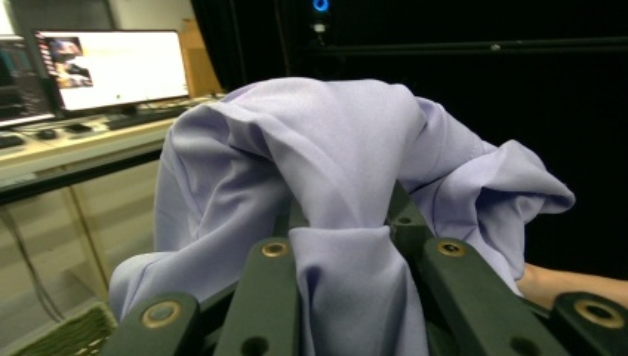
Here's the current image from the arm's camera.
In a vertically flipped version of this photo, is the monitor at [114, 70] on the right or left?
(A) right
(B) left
(B) left
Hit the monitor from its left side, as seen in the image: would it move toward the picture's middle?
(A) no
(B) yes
(B) yes
